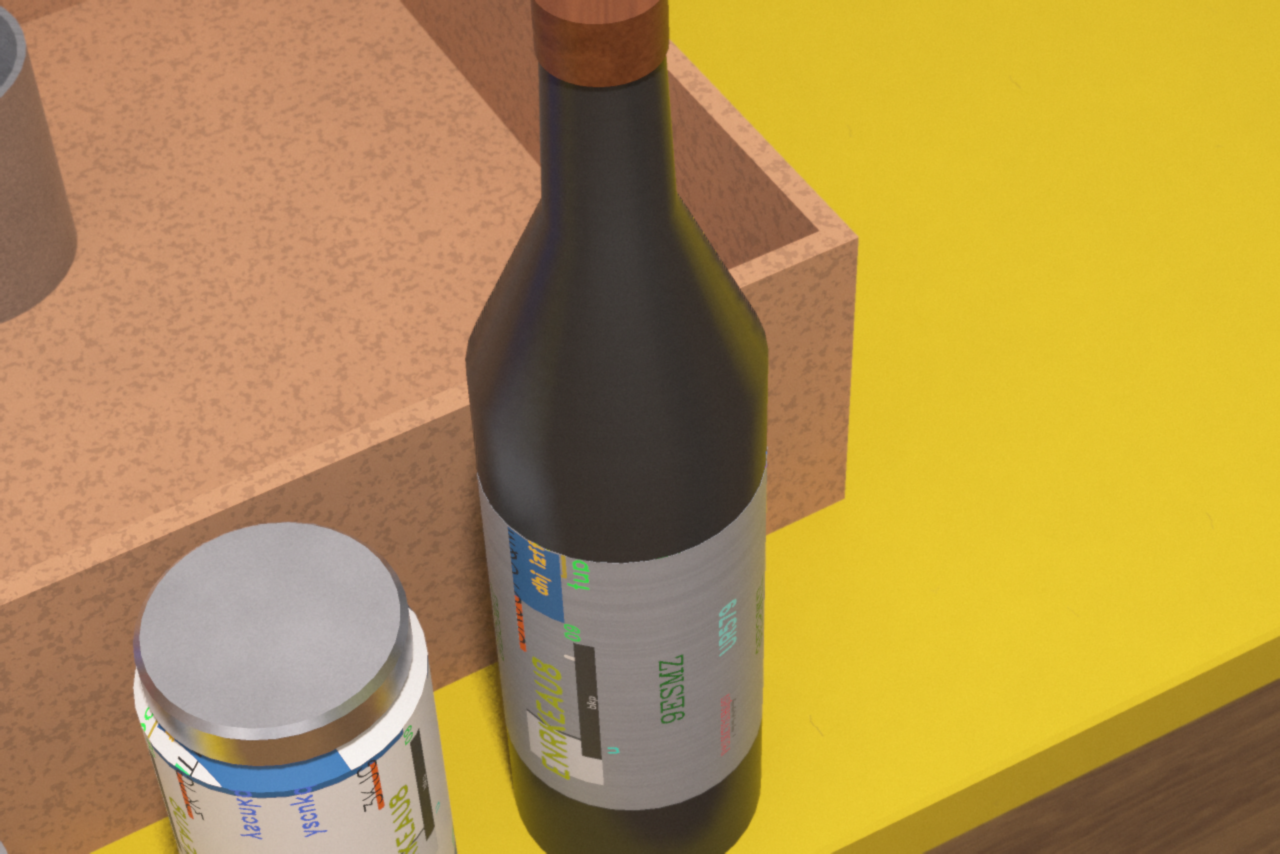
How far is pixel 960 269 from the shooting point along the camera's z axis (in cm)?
89.2

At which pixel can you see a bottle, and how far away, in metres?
(622, 469), 0.581 metres

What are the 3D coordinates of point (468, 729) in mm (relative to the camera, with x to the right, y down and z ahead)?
(-54, 95, 757)

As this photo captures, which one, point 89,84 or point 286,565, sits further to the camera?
point 89,84

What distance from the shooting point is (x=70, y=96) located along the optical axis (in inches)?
38.14

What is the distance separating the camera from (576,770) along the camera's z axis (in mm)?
679

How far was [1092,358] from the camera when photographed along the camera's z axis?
2.819 feet

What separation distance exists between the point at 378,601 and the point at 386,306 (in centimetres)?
28.3

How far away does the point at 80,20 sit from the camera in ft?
3.287

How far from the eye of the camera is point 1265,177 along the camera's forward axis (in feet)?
3.023

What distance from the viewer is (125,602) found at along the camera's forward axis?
2.186 feet

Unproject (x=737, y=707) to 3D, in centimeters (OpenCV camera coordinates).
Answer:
(2.7, 7.8, 67.6)

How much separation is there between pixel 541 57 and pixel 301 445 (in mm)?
335

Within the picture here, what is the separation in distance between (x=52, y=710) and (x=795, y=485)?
0.831ft

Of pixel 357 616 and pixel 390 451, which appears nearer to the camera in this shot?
pixel 357 616

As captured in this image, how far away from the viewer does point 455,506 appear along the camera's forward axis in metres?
0.713

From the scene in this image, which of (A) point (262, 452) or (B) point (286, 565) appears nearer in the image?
(B) point (286, 565)

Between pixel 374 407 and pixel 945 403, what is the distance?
200 millimetres
